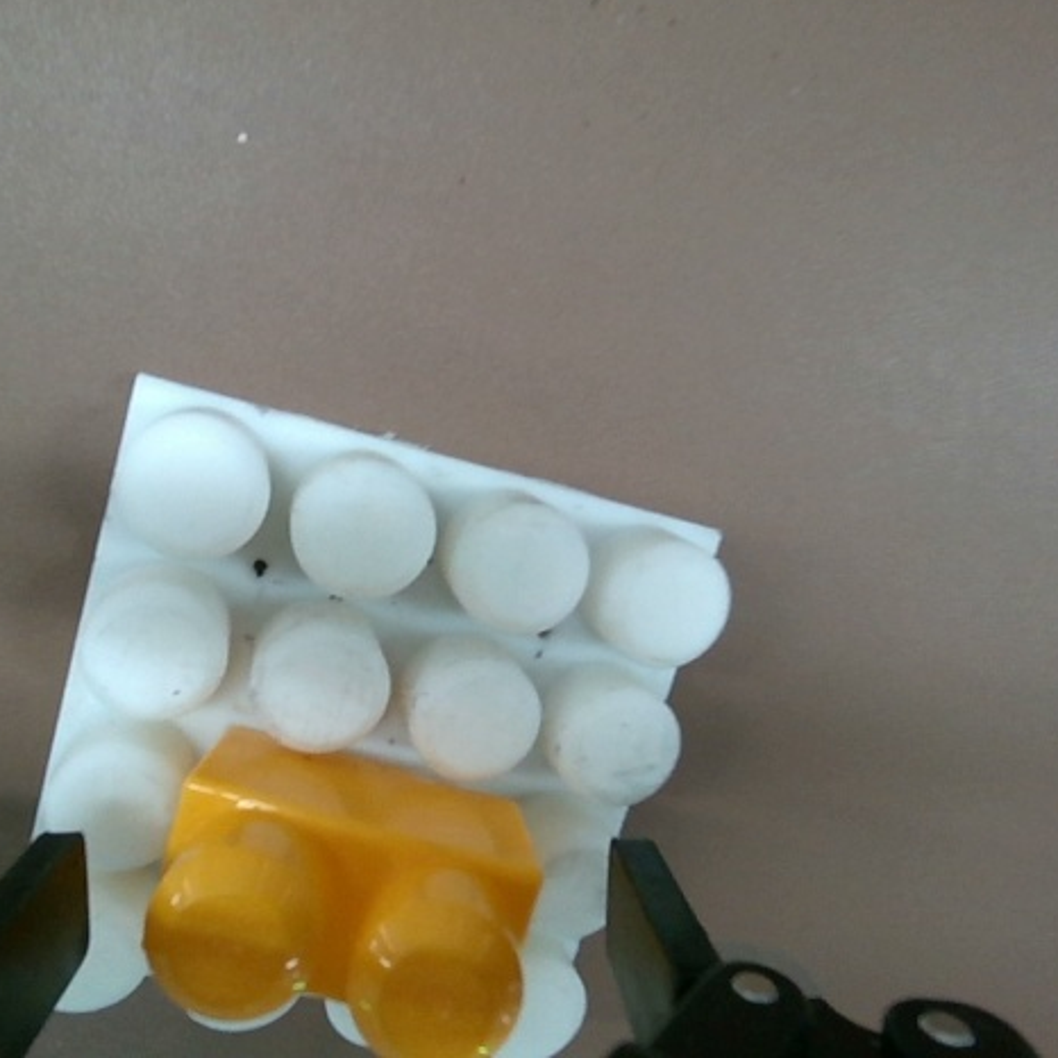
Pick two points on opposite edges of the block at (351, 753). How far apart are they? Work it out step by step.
True span ≈ 12.3 cm
Endpoints: (66, 681), (621, 821)
Span in the image = sqrt((621 - 66)^2 + (821 - 681)^2) = 572 px
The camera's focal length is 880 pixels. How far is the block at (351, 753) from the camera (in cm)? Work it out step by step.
Distance = focal length * true span / span in the image = 880 * 12.3 / 572 = 18.9 cm
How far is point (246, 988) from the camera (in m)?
0.132
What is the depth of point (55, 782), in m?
0.164
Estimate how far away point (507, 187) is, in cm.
17.6
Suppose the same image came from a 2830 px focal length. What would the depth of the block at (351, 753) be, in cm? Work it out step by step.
Distance = focal length * true span / span in the image = 2830 * 12.3 / 572 = 60.9 cm
